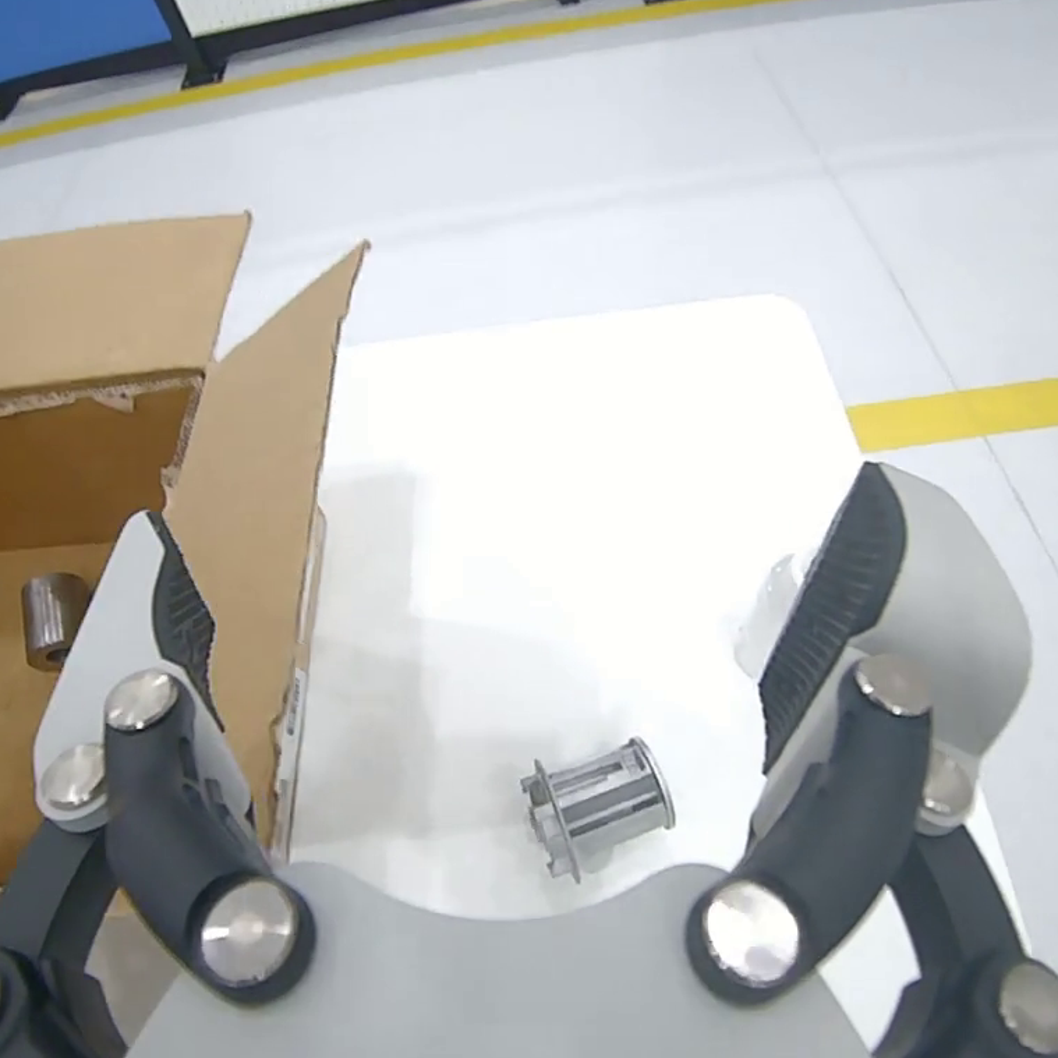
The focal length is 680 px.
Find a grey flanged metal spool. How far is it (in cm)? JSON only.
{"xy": [604, 799], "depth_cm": 33.1}
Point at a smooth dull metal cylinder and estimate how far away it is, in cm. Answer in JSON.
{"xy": [53, 605], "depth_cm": 41.8}
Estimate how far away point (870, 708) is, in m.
0.073
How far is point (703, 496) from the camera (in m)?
0.436
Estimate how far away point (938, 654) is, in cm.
7.8
